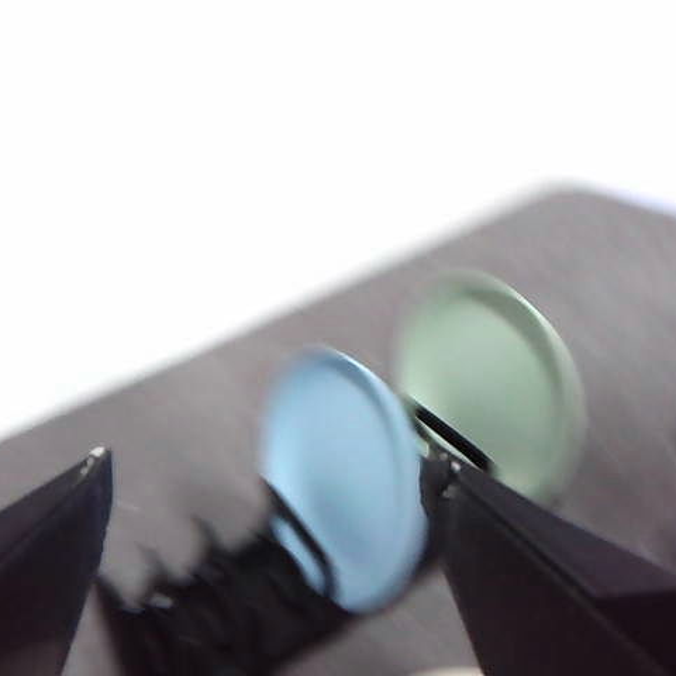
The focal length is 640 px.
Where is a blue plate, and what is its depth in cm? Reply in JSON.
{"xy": [340, 457], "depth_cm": 55.4}
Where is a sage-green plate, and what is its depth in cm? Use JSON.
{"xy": [480, 358], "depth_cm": 58.8}
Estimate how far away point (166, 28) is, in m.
0.748
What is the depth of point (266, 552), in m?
0.579
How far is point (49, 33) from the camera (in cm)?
69.5
